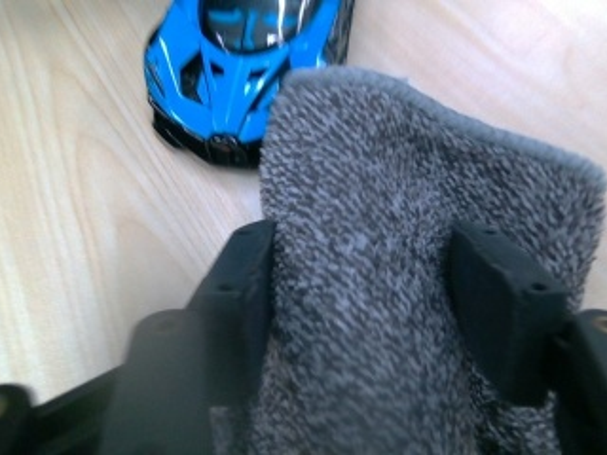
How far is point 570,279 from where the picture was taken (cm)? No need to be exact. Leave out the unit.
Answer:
9
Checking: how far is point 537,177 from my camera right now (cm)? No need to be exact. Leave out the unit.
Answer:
9
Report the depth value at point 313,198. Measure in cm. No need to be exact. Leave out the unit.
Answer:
10
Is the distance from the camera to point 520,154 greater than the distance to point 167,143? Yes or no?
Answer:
No.
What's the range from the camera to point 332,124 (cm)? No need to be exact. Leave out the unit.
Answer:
10
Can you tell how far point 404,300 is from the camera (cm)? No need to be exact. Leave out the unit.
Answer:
9
